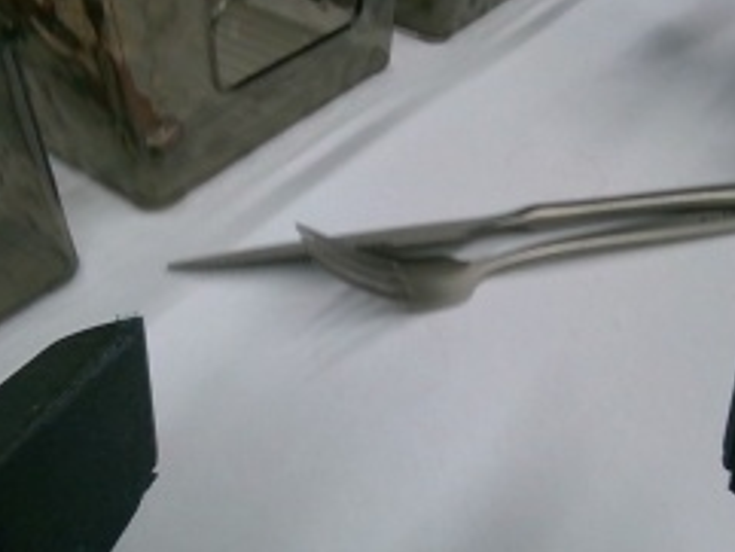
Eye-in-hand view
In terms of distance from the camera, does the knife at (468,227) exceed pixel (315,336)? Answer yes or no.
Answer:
yes
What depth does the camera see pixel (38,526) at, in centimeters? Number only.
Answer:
6.5
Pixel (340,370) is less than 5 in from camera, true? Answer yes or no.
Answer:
no
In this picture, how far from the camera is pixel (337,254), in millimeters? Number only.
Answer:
212
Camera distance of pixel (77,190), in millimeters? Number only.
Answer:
239
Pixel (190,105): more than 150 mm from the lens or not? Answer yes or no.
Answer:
yes
